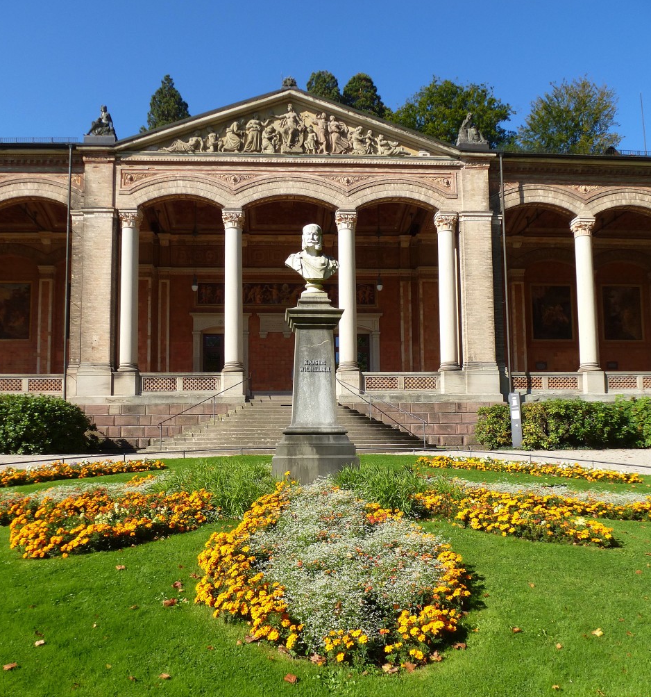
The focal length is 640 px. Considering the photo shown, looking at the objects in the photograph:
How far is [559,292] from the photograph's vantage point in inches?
1258

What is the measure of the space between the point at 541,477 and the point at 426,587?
26.5ft

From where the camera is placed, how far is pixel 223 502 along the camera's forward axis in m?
8.68

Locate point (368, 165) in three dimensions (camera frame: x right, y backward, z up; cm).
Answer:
(163, -2460, 700)

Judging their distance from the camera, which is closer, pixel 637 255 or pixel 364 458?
pixel 364 458

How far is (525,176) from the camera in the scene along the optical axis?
83.6 feet

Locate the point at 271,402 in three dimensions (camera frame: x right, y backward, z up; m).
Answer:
(-1.89, -22.58, -1.87)

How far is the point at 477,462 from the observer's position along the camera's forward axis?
14.4m

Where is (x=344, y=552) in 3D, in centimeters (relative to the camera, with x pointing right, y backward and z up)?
(18, -610, -193)

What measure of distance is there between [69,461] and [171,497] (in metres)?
8.15

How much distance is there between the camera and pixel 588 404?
19.9 m

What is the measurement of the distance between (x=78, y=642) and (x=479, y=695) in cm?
314

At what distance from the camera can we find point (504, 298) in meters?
25.1

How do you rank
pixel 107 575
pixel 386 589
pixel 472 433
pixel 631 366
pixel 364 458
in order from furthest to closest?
1. pixel 631 366
2. pixel 472 433
3. pixel 364 458
4. pixel 107 575
5. pixel 386 589

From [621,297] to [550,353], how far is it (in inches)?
185

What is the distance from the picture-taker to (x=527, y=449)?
62.9 ft

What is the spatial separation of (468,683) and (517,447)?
1542 centimetres

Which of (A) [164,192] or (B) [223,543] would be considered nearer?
(B) [223,543]

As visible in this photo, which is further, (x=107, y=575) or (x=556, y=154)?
(x=556, y=154)

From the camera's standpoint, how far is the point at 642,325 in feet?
105

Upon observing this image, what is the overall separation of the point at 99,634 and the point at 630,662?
419 centimetres

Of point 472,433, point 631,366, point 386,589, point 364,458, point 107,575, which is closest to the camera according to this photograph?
point 386,589

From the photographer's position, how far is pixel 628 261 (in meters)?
31.8
